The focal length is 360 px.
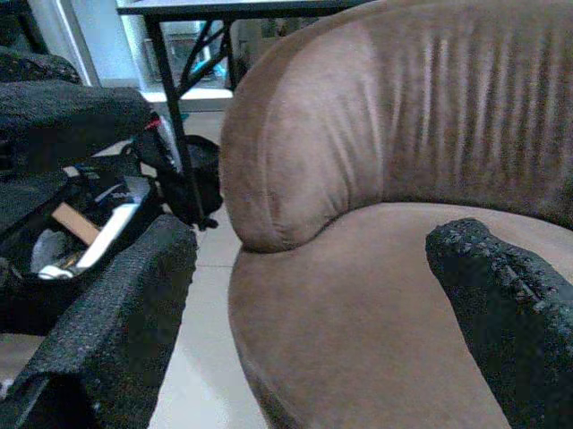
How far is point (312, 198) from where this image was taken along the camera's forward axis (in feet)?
2.101

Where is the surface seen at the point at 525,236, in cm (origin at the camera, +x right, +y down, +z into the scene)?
(43.2, 4.1, 64.4)

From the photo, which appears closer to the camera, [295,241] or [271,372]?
[271,372]

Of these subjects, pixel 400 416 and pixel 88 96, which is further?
pixel 400 416

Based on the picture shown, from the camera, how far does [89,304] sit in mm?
65

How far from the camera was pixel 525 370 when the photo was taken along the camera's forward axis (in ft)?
0.227

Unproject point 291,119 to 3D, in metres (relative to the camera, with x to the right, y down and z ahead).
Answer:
(0.013, -0.152, 0.591)

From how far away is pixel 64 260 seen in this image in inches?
47.06

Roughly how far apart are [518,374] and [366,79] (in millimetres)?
666

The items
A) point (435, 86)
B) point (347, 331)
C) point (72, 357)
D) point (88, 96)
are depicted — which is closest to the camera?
point (72, 357)

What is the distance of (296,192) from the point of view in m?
0.613

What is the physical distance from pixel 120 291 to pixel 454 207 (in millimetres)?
766

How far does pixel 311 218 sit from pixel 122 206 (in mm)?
884

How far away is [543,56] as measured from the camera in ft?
2.034

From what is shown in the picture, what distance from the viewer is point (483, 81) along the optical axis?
0.650 m

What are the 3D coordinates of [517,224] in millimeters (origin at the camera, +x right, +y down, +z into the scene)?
(438, 22, 677)

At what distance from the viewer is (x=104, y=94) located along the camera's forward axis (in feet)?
0.597

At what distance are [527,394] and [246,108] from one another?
1.855ft

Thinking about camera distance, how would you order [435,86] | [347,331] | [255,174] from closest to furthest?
1. [347,331]
2. [255,174]
3. [435,86]

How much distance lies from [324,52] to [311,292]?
1.367 feet

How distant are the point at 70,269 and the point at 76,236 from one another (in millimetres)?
106

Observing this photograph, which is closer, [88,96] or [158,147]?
[88,96]

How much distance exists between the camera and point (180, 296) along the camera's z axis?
0.300 ft
